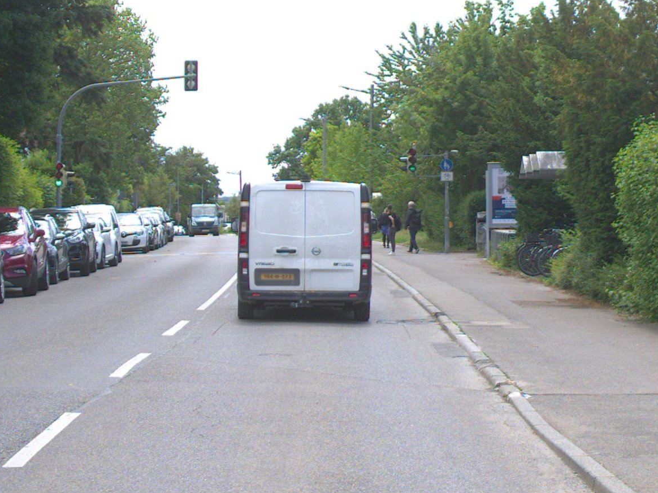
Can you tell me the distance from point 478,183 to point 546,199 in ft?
72.8

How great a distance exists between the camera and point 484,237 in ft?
226

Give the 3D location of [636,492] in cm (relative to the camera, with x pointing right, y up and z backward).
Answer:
(162, -129, -1021)

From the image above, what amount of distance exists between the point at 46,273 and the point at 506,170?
87.6 feet

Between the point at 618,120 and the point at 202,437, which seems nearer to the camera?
the point at 202,437

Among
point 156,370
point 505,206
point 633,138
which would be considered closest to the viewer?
point 156,370

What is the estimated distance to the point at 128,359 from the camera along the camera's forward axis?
1971 centimetres

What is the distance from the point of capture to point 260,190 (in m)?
25.6

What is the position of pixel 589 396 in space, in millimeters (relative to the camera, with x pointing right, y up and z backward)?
(2164, -1236, -16072)

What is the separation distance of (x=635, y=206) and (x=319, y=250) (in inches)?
186

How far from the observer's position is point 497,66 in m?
68.2

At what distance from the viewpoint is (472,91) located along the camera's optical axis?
6844 centimetres

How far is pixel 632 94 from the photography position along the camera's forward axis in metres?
30.7

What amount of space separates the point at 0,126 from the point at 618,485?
44.7 m

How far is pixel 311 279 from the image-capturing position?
25487 millimetres

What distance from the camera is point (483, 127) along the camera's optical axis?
68625mm

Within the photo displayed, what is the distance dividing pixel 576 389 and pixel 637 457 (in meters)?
4.75

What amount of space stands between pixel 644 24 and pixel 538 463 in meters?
19.9

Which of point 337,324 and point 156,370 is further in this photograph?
point 337,324

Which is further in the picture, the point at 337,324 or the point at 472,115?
the point at 472,115

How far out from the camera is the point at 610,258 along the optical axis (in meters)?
32.4

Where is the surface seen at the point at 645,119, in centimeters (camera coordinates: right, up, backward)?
(501, 200, -3065)

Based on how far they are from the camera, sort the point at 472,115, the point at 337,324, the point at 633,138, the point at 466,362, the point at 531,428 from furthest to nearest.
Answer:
the point at 472,115 → the point at 633,138 → the point at 337,324 → the point at 466,362 → the point at 531,428
